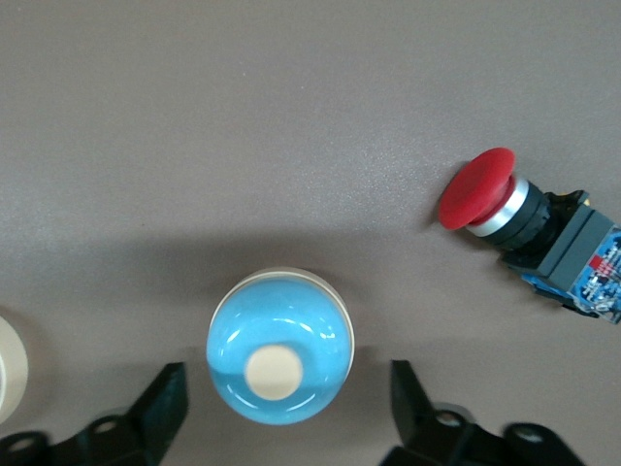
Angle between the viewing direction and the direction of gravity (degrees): 2
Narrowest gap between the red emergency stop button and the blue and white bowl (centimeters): 5.0
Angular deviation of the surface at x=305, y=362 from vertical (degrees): 78
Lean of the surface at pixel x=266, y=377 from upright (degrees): 87
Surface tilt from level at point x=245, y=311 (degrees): 46
